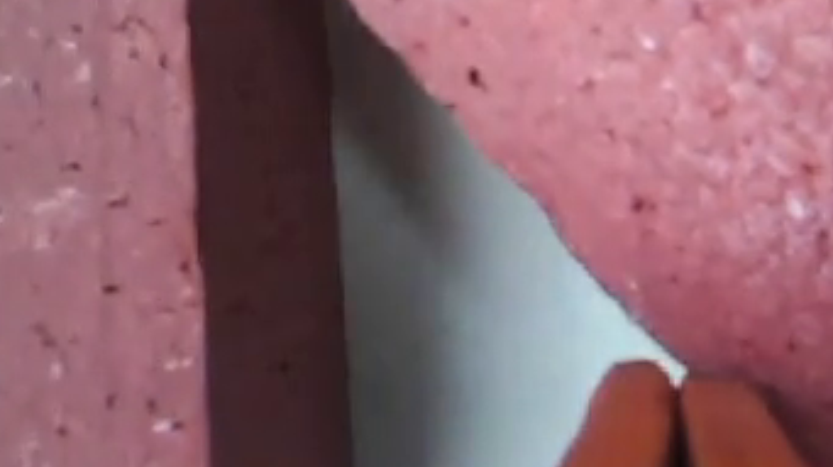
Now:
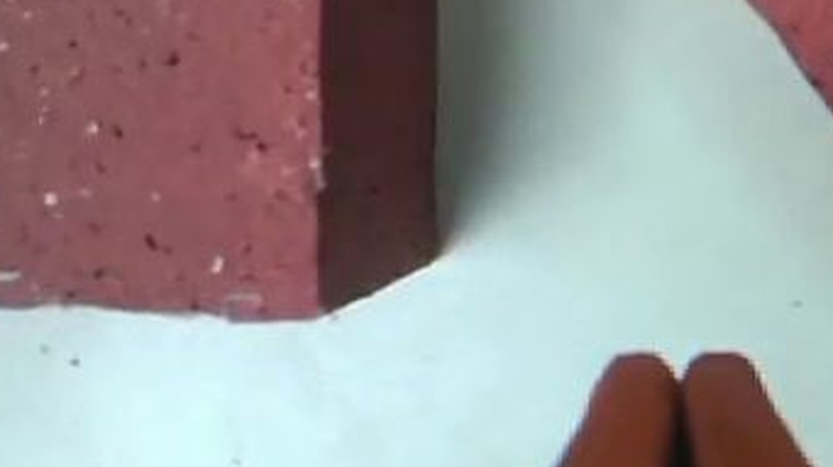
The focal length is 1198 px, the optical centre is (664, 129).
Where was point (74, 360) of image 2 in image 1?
out of view
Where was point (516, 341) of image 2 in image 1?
out of view
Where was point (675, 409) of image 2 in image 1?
on the gripper
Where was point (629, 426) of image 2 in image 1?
on the gripper
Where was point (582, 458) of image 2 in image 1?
on the gripper
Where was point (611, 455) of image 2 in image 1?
on the gripper
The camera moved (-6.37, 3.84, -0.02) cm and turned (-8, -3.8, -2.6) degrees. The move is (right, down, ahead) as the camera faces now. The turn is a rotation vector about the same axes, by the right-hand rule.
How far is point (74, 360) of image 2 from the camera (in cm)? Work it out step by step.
In image 1: out of view, so can't triangulate
Estimated depth ~ 21.4 cm
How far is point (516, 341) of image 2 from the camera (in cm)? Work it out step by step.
In image 1: out of view, so can't triangulate
Estimated depth ~ 20.5 cm
